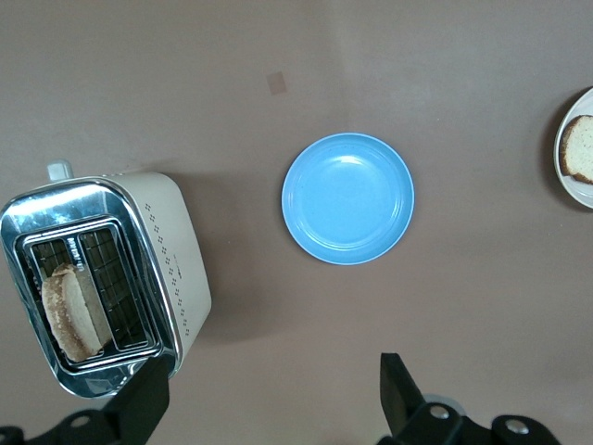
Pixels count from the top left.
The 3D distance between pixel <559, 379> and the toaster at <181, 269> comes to 66.9 cm.
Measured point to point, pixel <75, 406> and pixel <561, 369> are 84.8 cm apart.
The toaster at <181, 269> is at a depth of 45.5 cm.
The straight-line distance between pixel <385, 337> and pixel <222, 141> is 41.6 cm.
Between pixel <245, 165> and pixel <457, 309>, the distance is 42.1 cm.
